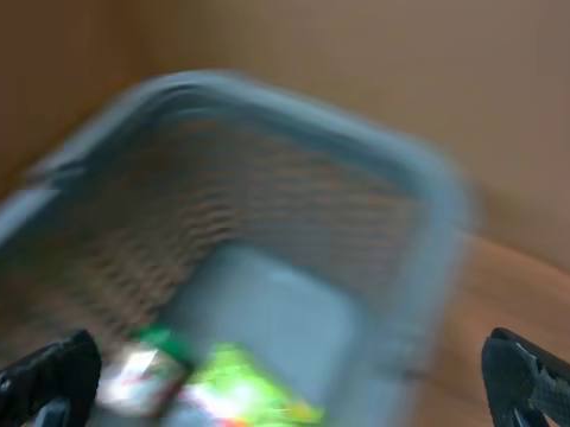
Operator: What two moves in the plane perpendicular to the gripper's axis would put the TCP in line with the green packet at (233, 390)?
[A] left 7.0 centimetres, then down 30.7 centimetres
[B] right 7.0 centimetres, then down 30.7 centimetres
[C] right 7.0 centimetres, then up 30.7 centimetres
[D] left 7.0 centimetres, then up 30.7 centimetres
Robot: A
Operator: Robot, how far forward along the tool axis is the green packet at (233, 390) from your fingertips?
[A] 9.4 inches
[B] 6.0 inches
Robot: A
